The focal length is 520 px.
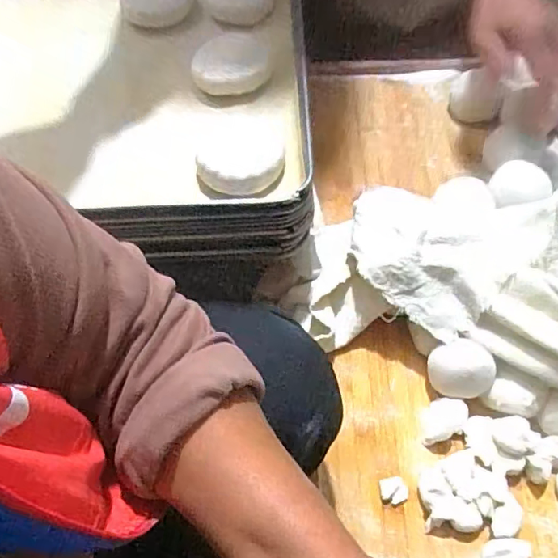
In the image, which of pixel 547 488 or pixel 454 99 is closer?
pixel 547 488

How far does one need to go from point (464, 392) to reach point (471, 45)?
390mm

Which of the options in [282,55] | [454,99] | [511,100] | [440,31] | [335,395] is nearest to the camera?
[335,395]

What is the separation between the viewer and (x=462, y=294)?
0.495 metres

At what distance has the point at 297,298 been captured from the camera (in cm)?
56.3

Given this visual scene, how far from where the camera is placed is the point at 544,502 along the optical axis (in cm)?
45.4

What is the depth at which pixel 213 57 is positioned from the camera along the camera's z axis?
58.7 cm

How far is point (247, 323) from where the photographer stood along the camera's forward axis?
419 millimetres

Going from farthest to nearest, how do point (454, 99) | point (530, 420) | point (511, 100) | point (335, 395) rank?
point (454, 99), point (511, 100), point (530, 420), point (335, 395)

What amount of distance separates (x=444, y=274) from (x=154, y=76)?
37.6 centimetres

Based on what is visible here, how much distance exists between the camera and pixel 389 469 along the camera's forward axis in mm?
466

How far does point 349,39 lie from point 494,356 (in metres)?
0.640

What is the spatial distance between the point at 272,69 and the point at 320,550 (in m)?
0.474

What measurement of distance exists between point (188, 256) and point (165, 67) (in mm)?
226

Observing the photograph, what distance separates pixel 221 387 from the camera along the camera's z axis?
0.277 meters

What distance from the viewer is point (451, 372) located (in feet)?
1.591

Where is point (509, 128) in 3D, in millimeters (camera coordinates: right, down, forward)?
(271, -170, 677)

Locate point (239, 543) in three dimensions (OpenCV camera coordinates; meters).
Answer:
(-0.021, 0.141, 0.257)

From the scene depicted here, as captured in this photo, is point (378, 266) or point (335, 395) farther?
point (378, 266)

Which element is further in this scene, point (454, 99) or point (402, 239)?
point (454, 99)

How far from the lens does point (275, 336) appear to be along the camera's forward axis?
41.8 cm

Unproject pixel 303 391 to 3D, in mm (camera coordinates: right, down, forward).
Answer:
(20, 96, 426)

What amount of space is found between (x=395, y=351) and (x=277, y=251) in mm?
158
